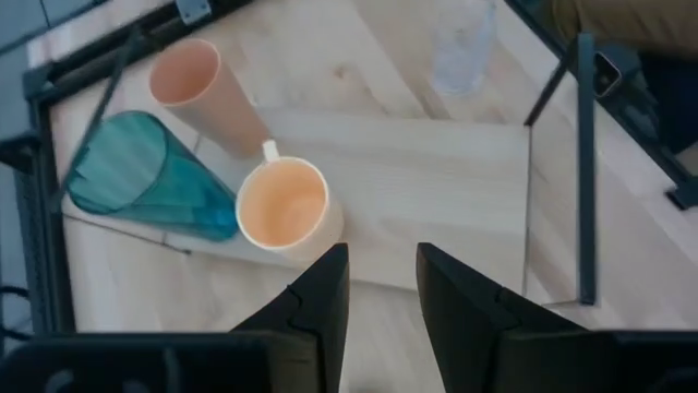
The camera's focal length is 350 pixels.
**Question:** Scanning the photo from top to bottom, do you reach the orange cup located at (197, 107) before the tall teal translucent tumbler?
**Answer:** Yes

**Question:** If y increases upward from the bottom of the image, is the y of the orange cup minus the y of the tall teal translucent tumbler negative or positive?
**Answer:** Positive

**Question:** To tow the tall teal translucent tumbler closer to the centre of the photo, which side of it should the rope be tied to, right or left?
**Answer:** Right

